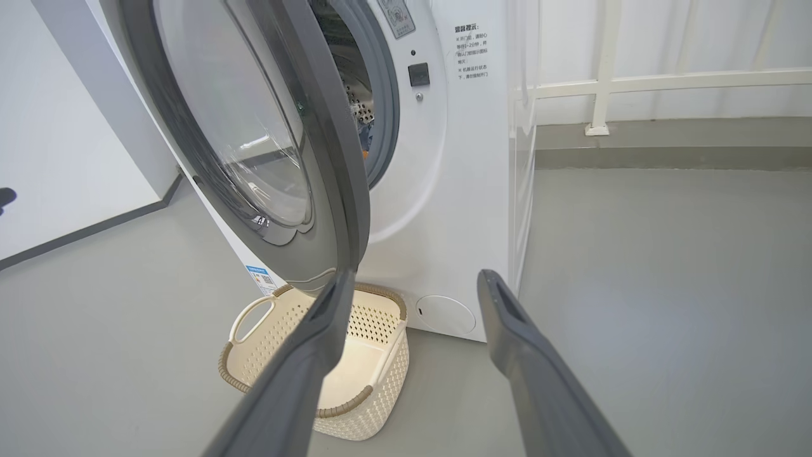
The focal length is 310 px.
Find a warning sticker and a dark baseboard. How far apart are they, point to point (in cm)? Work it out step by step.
Warning sticker: pixel (469, 33), depth ≈ 28.5 cm
Dark baseboard: pixel (159, 205), depth ≈ 129.8 cm
Offset in the image plane ≈ 113.1 cm
Depth offset = 129.8 − 28.5 = 101.3 cm
Distance = √(offset in the image plane² + depth offset²) = √(113.1² + 101.3²) = 151.8 cm
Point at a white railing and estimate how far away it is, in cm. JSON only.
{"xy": [604, 86], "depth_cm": 90.6}
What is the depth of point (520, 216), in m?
0.464
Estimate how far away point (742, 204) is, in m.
0.714
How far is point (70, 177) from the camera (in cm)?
110.7
